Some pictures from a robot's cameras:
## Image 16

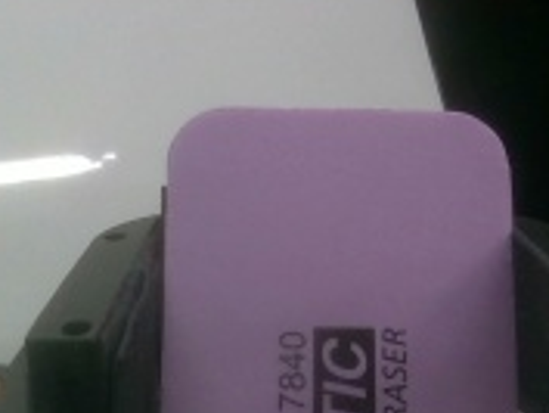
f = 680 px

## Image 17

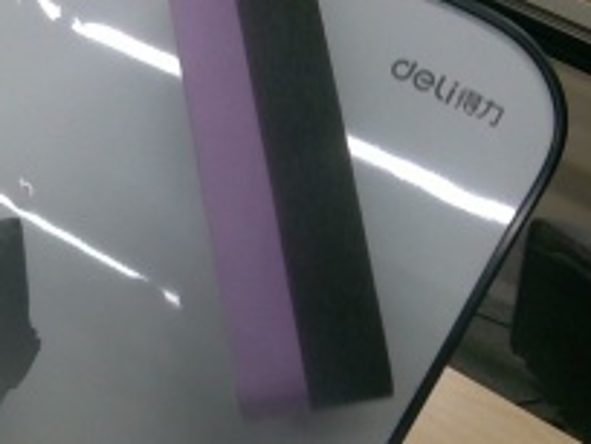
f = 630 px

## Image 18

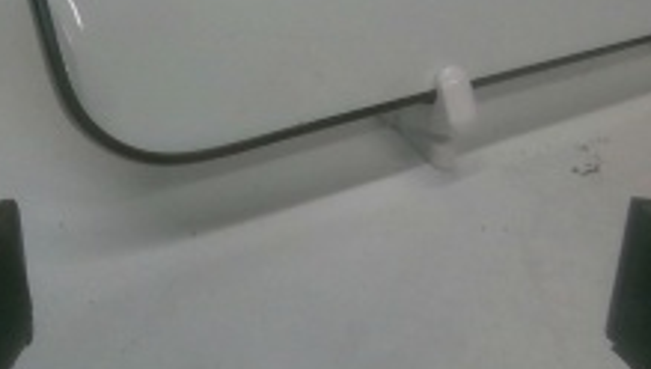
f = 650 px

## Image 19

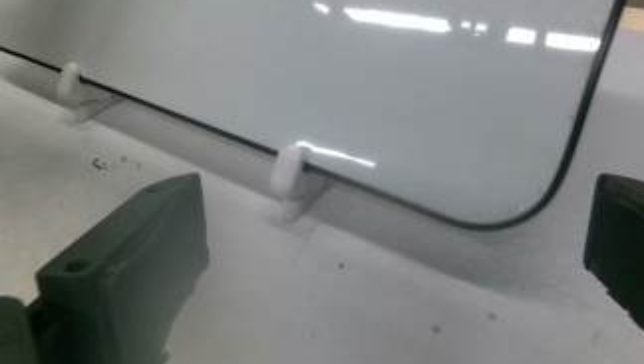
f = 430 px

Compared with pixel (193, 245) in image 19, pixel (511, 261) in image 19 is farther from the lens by 0.087 m.
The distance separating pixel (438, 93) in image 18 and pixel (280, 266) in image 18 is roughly 0.080 m.
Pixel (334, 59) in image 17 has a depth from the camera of 0.166 m.
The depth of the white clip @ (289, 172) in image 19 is 0.190 m.
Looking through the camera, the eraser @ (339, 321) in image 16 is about 0.093 m away.
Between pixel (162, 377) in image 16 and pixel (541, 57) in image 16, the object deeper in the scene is pixel (541, 57) in image 16.
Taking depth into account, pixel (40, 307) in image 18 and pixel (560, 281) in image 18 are 0.154 m apart.
